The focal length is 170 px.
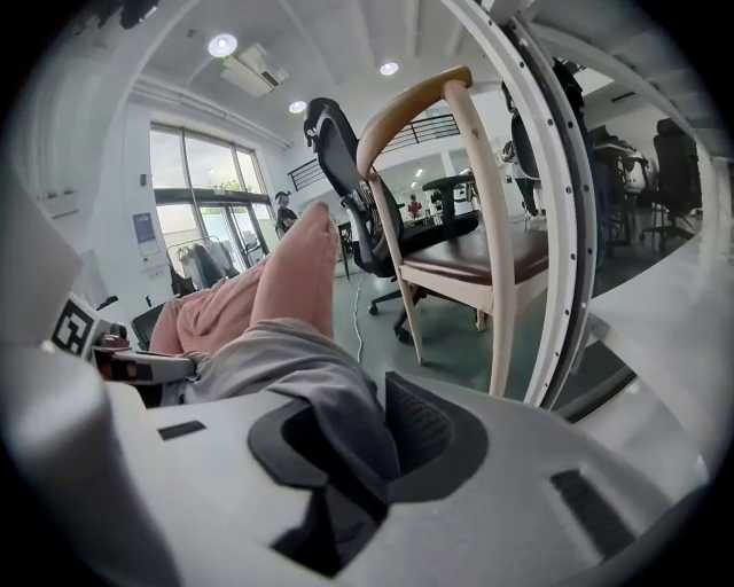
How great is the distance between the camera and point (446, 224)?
654 millimetres

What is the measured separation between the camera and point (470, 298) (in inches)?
10.14

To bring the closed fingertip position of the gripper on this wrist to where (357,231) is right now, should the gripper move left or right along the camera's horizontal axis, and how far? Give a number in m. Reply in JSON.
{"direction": "left", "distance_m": 0.046}

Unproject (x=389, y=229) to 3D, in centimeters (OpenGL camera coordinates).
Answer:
(5.9, 16.9, -48.1)

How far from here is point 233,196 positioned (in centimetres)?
338.4

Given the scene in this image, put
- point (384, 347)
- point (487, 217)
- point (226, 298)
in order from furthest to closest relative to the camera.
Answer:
1. point (384, 347)
2. point (226, 298)
3. point (487, 217)

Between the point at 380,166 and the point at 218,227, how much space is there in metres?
4.986

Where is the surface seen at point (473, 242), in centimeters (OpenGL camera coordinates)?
(28.5, 12.7, -42.4)

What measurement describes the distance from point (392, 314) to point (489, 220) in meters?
0.944

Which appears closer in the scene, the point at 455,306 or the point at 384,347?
the point at 384,347

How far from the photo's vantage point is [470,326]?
784mm

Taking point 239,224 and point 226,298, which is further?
point 239,224

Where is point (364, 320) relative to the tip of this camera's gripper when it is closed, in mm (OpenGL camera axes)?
(-26, -160, -1035)

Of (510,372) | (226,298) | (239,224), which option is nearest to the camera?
(226,298)

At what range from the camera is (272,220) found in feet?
15.840

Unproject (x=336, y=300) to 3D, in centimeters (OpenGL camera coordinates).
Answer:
(-32.2, -12.3, -169.4)

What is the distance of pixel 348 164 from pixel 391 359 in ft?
2.854

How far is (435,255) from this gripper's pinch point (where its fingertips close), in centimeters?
37.2

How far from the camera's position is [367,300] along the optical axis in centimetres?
140.5

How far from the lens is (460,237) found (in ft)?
1.738

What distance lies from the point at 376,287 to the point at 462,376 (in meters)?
1.149

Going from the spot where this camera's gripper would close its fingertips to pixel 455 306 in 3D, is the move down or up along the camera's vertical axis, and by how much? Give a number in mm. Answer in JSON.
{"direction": "down", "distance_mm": 56}

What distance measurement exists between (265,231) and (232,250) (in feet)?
4.602

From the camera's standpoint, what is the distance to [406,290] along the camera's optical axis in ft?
1.757

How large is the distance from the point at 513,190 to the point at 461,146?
2910 millimetres

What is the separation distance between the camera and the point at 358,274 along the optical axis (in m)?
2.415
